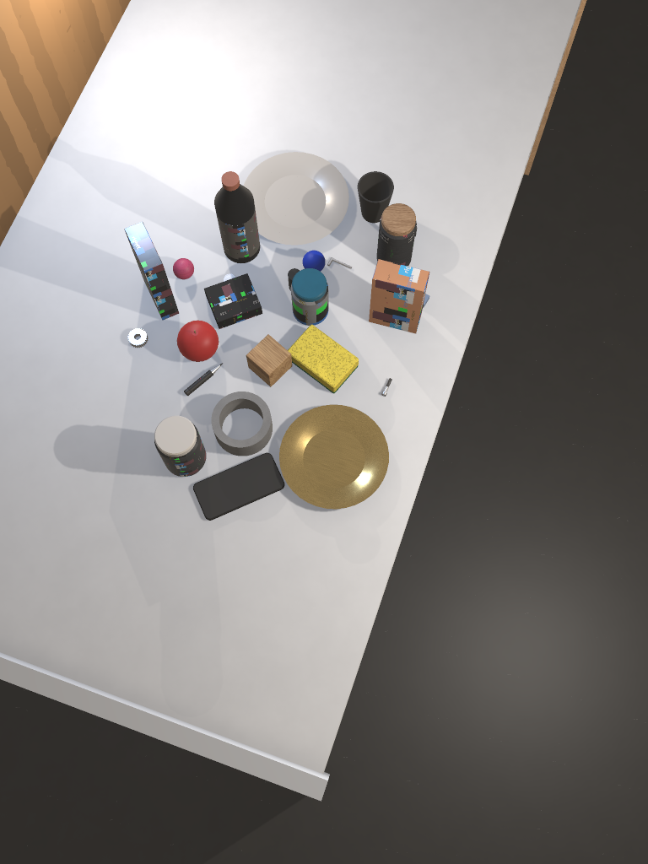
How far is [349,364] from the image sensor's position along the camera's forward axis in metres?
1.70

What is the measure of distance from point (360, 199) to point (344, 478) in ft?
1.72

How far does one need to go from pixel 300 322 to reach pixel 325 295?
9.4 centimetres

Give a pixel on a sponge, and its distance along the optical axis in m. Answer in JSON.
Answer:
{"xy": [323, 359], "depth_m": 1.705}

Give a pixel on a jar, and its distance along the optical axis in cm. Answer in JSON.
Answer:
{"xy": [180, 445], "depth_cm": 155.7}

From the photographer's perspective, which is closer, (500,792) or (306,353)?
(306,353)

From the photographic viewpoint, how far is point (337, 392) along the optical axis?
1717 millimetres

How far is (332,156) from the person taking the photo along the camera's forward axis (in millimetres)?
1884

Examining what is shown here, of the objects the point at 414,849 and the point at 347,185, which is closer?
the point at 347,185

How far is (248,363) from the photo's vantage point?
5.611ft

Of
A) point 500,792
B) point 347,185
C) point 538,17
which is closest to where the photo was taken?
point 347,185

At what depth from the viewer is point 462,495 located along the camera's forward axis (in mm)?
2388

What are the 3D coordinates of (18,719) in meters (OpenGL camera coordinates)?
(-0.710, -0.667, -2.217)

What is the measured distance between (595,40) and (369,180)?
57.73 inches

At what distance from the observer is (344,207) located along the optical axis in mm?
1827

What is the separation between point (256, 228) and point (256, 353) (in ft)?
0.78

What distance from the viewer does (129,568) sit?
1614 mm

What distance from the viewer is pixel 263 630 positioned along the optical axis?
5.175 feet

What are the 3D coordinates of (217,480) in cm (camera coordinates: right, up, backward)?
(-18.5, -8.4, -165.5)
